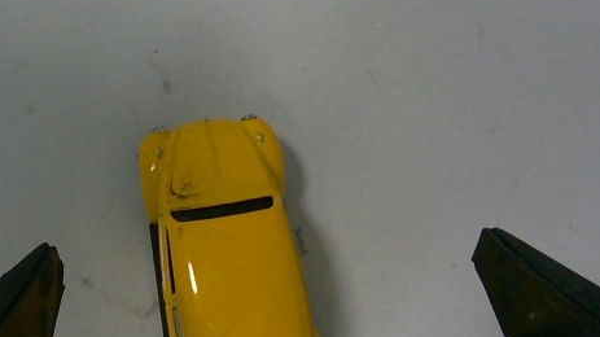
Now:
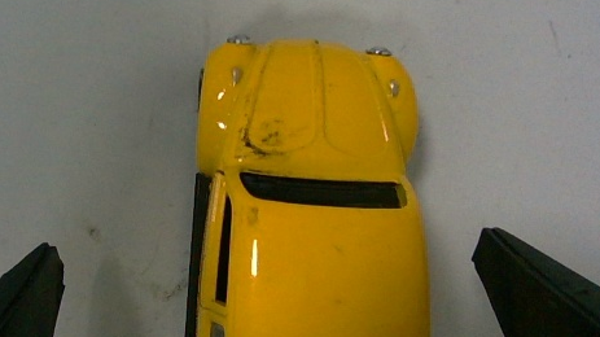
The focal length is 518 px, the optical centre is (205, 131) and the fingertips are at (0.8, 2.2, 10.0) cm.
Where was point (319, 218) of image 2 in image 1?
[220, 224]
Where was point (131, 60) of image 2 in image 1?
[90, 159]
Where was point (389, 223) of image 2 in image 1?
[264, 218]
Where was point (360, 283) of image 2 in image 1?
[253, 257]
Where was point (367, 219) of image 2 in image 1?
[250, 219]
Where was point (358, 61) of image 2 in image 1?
[235, 126]
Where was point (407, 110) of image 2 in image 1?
[272, 150]
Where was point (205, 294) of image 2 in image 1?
[166, 297]
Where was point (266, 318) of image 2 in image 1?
[201, 291]
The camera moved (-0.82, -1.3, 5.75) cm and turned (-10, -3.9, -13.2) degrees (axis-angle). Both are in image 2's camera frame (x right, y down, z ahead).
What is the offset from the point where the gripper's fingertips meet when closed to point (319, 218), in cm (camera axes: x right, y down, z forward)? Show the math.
In image 1: (220, 224)
Lens distortion: small
With the camera's turn undone = (220, 224) rotated by (10, 3.9, 13.2) degrees = (244, 138)
Disparity in y = 138 - 218 = -80 px
Pixels from centre = 138 - 131 = 7 px
Depth = (focal length * move down - pixels from centre * move ahead) / disparity = (518 * (-1.3) - 7 * 5.75) / (-80) = (-673.4 - 40.25) / (-80) = -713.65 / (-80) = 8.9 cm
Right of the camera = (x - centre x) * depth / focal length = (319 - 205) * 8.9 / 518 = 2.0 cm
Down from the camera = (y - centre y) * depth / focal length = (218 - 131) * 8.9 / 518 = 1.5 cm
Offset = (right, down, depth) - fingertips = (2.0, 1.5, 8.9) - (0.8, 2.2, 10.0) = (1.2, -0.7, -1.1) cm
Would closing now pinch that exact spot? maybe
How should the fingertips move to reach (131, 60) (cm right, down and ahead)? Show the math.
In image 1: (90, 159)
Lens distortion: small
With the camera's turn undone = (90, 159) rotated by (10, 3.9, 13.2) degrees = (132, 46)
Disparity in y = 46 - 60 = -14 px
Pixels from centre = 46 - 131 = -85 px
Depth = (focal length * move down - pixels from centre * move ahead) / disparity = (518 * (-1.3) - (-85) * 5.75) / (-14) = (-673.4 - (-488.75)) / (-14) = -184.65 / (-14) = 13.2 cm
Right of the camera = (x - centre x) * depth / focal length = (131 - 205) * 13.2 / 518 = -1.9 cm
Down from the camera = (y - centre y) * depth / focal length = (60 - 131) * 13.2 / 518 = -1.8 cm
Offset = (right, down, depth) - fingertips = (-1.9, -1.8, 13.2) - (0.8, 2.2, 10.0) = (-2.7, -4.0, 3.2) cm
Would closing now pinch that exact spot? no
